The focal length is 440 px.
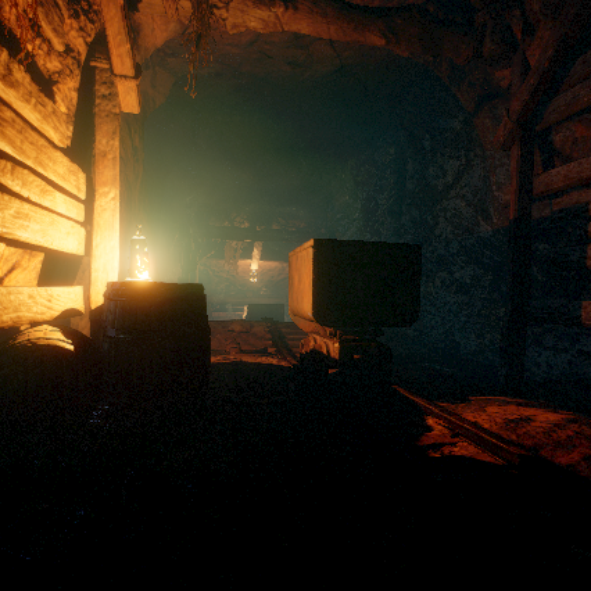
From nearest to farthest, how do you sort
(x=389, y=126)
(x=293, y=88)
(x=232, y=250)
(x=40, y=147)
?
(x=40, y=147)
(x=293, y=88)
(x=389, y=126)
(x=232, y=250)

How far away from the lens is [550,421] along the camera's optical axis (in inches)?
117

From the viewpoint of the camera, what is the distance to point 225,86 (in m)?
7.96

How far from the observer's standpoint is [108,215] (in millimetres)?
4144

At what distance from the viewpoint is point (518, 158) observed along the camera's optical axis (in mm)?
4676

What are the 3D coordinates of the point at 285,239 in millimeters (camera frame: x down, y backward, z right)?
(-1657, -13414, -283)

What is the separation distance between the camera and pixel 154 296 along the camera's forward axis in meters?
2.96

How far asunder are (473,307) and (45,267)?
5.81 meters

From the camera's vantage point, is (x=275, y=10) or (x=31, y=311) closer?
(x=31, y=311)

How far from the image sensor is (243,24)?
4.57 metres

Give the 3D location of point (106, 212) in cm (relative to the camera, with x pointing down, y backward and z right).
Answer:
(-73, -414, -168)

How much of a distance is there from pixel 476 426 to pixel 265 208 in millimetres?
11320

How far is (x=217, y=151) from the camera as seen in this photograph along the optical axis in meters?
10.8

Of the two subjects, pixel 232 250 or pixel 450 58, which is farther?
pixel 232 250

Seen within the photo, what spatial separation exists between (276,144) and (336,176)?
214cm

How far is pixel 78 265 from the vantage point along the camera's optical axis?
205 inches

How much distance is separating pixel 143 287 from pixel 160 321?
0.24 metres

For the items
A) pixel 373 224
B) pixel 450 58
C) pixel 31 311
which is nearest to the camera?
pixel 31 311

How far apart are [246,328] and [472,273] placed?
3.89 meters

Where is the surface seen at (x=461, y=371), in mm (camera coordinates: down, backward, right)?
(1050, -5943, 2297)

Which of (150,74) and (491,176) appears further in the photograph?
(150,74)

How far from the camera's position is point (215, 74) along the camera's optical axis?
7531mm

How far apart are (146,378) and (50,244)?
4.24 ft
